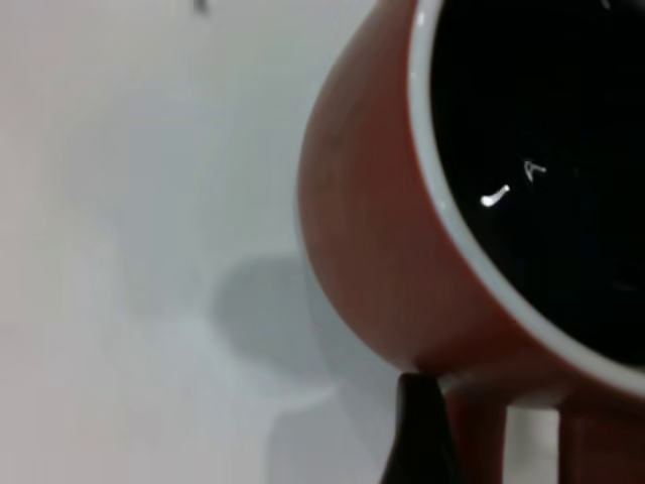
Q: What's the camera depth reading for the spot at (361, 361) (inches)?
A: 6.7 inches.
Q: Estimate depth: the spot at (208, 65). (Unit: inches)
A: 6.8 inches.
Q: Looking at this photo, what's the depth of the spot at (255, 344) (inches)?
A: 6.6 inches.
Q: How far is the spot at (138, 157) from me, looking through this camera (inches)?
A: 6.6 inches.
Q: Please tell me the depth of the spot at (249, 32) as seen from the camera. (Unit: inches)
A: 6.9 inches.
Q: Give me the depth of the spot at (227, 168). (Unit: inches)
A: 6.7 inches.
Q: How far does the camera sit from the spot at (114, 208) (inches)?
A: 6.5 inches.
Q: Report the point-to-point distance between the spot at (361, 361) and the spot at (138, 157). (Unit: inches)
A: 3.3 inches.
